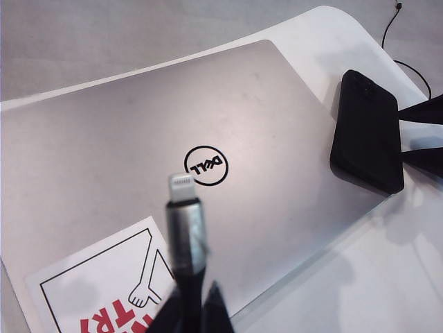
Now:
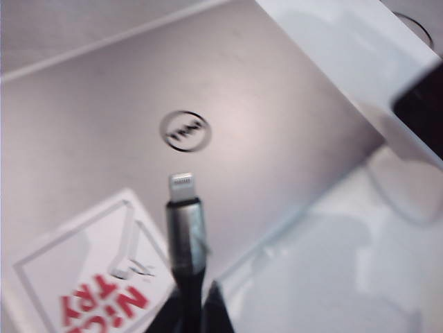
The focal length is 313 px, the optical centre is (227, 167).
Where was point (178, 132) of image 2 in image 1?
[199, 165]
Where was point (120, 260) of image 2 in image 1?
[140, 289]
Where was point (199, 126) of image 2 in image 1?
[218, 161]
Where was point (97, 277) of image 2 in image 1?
[116, 304]
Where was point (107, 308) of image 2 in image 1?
out of view
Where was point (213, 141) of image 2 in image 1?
[231, 177]
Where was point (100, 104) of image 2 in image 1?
[128, 132]
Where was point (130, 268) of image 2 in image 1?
[149, 298]
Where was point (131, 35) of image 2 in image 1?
[161, 69]
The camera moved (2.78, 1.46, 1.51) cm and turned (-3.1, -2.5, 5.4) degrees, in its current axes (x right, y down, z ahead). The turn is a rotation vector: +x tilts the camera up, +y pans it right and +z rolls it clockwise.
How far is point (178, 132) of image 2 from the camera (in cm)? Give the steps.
In image 1: (199, 165)
Lens distortion: small
Without the rotation = (199, 165) rotated by (3.1, 2.5, -5.4) degrees = (212, 150)
Disparity in x = 212 - 178 = 34 px
Pixels from centre = 212 - 227 = -15 px
Depth = (focal length × move right - pixels from centre × move ahead) / disparity = (313 × 2.78 - (-15) × 1.51) / 34 = (870.14 - (-22.65)) / 34 = 892.79 / 34 = 26.3 cm
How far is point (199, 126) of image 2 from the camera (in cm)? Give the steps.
In image 1: (218, 161)
Lens distortion: small
Without the rotation = (218, 161) rotated by (3.1, 2.5, -5.4) degrees = (230, 144)
Disparity in x = 230 - 199 = 31 px
Pixels from centre = 230 - 227 = 3 px
Depth = (focal length × move right - pixels from centre × move ahead) / disparity = (313 × 2.78 - 3 × 1.51) / 31 = (870.14 - 4.53) / 31 = 865.61 / 31 = 27.9 cm
